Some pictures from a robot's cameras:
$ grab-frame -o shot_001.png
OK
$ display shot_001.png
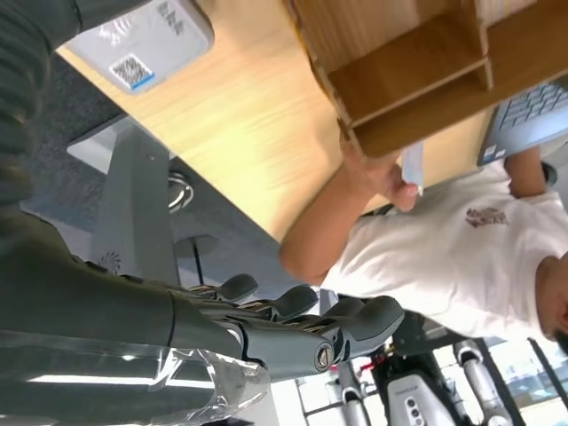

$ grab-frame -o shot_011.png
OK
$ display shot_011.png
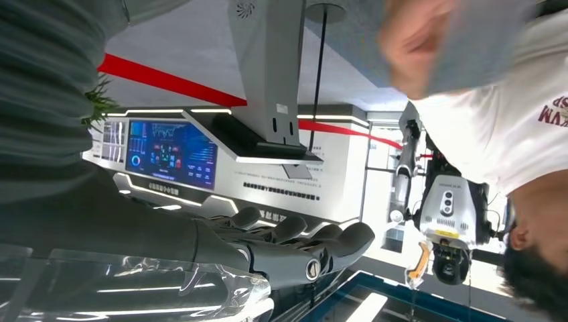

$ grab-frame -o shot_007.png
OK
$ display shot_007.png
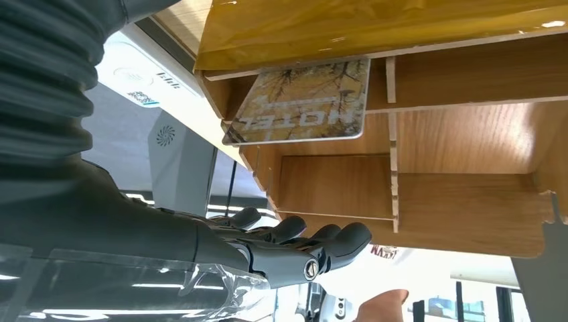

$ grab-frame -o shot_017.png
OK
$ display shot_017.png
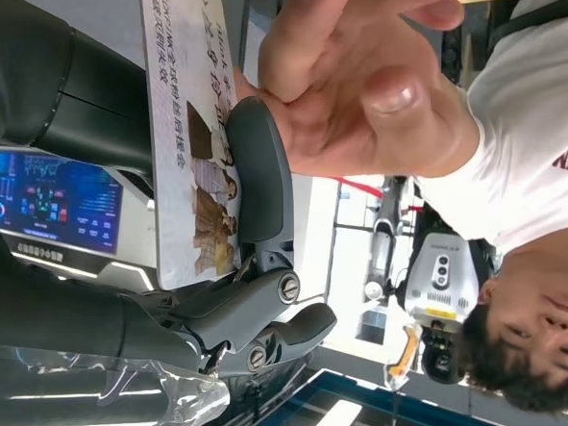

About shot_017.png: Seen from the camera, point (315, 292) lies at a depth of 5.094 metres.
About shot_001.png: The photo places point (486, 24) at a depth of 0.278 metres.
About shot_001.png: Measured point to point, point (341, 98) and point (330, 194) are 0.303 metres apart.
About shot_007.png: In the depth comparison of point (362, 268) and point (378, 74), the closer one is point (378, 74).
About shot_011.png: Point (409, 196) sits 1.837 metres from the camera.
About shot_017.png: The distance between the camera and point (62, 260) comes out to 5.820 metres.
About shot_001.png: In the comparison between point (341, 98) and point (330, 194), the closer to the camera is point (341, 98).
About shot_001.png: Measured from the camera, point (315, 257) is 0.668 metres away.
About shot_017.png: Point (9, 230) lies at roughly 6.205 metres from the camera.
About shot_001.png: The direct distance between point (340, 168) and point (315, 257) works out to 0.187 metres.
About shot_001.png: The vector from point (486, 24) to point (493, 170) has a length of 0.525 metres.
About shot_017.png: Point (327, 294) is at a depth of 5.222 metres.
